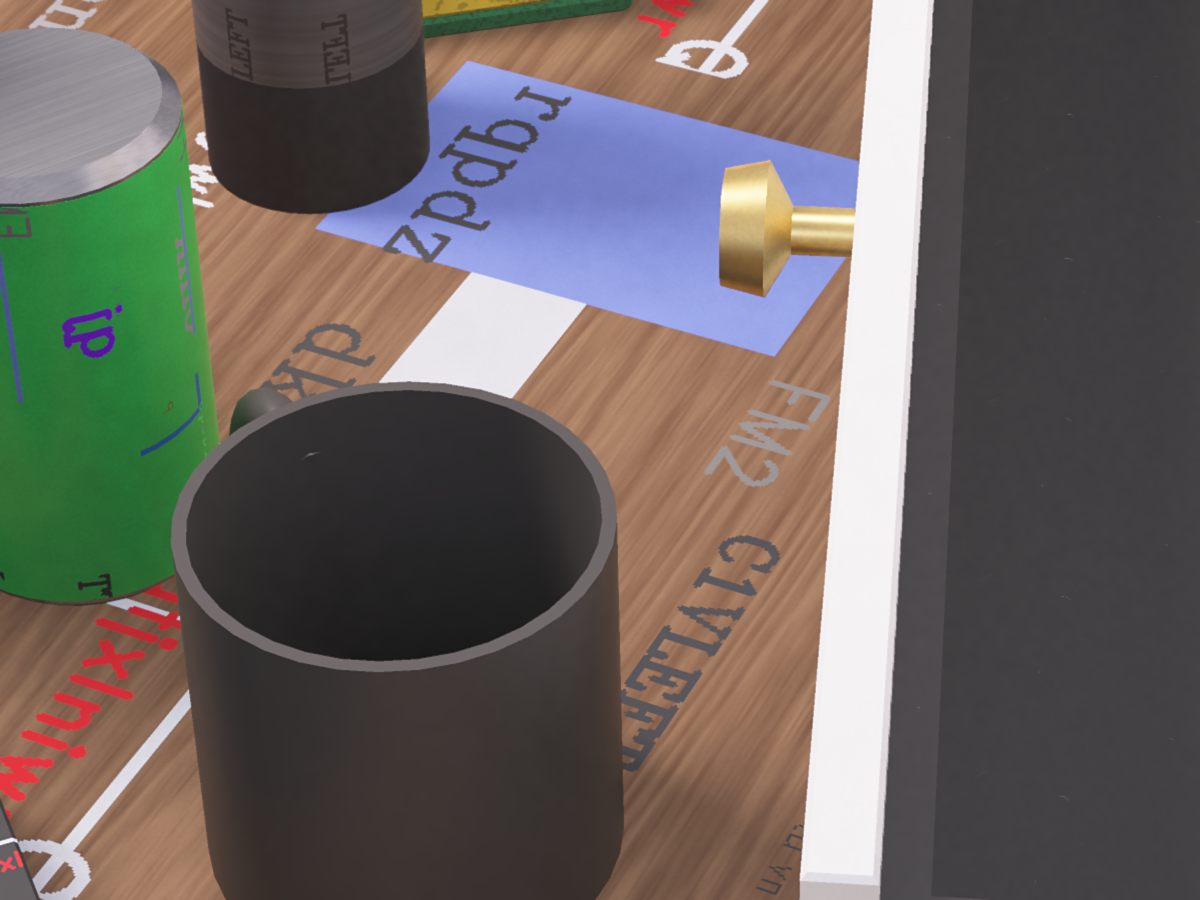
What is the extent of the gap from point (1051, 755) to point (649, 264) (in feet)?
1.013

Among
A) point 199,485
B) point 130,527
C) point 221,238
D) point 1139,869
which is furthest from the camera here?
point 221,238

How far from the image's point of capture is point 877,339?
0.673m

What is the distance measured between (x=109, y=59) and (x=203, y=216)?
0.164 metres

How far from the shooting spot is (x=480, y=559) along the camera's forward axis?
82.1 centimetres

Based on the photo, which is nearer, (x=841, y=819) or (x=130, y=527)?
(x=841, y=819)

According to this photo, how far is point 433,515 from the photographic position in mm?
816

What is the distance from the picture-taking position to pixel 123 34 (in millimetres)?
1062

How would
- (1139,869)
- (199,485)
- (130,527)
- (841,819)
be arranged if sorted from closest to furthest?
(841,819) < (1139,869) < (199,485) < (130,527)

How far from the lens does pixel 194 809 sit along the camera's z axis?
0.823 m

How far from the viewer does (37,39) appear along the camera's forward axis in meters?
0.838

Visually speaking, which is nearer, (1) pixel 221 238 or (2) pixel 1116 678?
(2) pixel 1116 678

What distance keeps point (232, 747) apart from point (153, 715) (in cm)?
9.0

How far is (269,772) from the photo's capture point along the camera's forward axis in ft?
2.477

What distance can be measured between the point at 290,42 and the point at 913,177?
0.945 feet

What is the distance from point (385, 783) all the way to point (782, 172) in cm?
30.7

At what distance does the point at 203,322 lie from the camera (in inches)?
33.72

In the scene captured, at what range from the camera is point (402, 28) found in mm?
973

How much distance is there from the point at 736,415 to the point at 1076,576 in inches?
8.13

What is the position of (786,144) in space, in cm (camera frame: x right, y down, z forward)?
(5.0, -8.2, 101.4)

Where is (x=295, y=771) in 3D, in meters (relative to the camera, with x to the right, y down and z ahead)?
(-0.061, 0.064, 0.750)

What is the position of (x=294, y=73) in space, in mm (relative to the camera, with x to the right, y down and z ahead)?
(-78, -97, 965)

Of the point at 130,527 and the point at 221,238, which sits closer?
the point at 130,527
